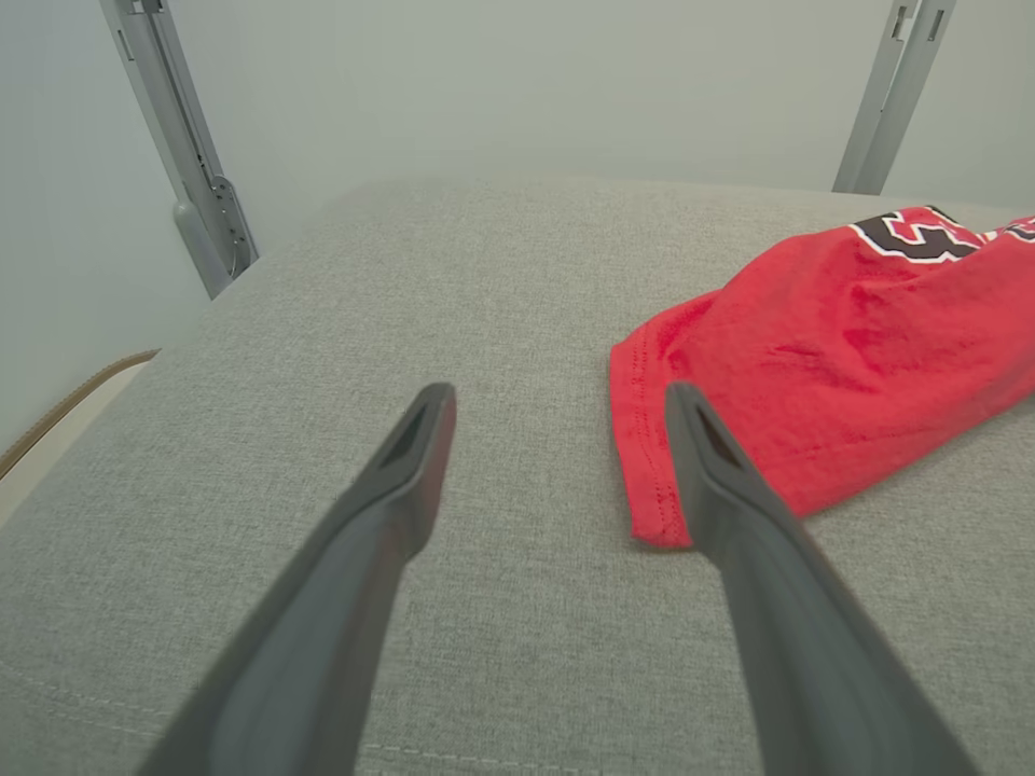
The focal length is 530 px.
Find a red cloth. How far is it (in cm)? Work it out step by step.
Location: (867, 343)
Opposite edges: (855, 224), (964, 430)
Apparent span = √((964 − 855)² + (430 − 224)²) = 233 px
Actual span ≈ 10.7 cm
Depth = focal length × actual span ÷ apparent span = 530 × 10.7 ÷ 233 = 24.3 cm
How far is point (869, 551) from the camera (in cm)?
20.6
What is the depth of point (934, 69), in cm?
66.8
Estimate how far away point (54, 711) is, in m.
0.182
